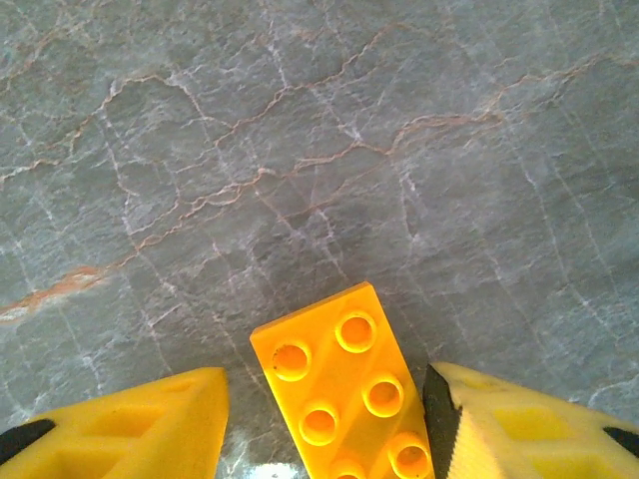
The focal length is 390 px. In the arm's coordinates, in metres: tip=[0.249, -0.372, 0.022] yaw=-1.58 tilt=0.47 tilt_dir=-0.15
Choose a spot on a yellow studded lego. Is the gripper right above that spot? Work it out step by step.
Yellow studded lego: pixel (344, 384)
Going straight down, the gripper lands at: (319, 385)
Offset right in the image ≈ 0.006 m
Offset up in the image ≈ 0.002 m
Image right, in the arm's axes = (cos(yaw), sin(yaw)) = (cos(-1.58), sin(-1.58)) = (-0.009, -1.000)
Image up, in the arm's axes = (-sin(yaw), cos(yaw)) = (1.000, -0.009)
Move = offset right × image right + offset up × image up = 0.006 × (-0.009, -1.000) + 0.002 × (1.000, -0.009) = (0.002, -0.006) m
Goal = tip + move = (0.249, -0.372) + (0.002, -0.006) = (0.251, -0.378) m
Length of the move = √(0.002² + (-0.006)²) = 0.006 m
Lined up (within 0.02 m)? 0.006 < 0.02, so yes
